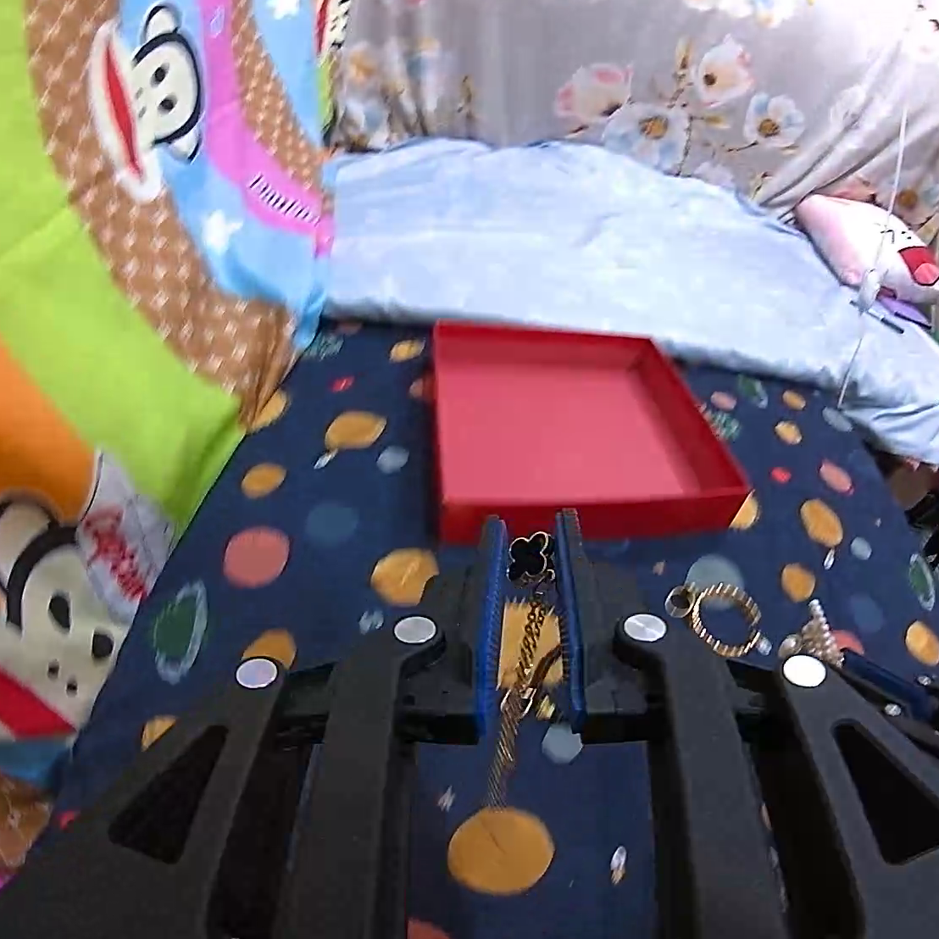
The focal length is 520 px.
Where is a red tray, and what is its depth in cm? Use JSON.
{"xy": [572, 428], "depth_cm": 49.2}
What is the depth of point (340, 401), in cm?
46.6
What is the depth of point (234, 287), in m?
0.476
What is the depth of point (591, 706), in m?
0.062
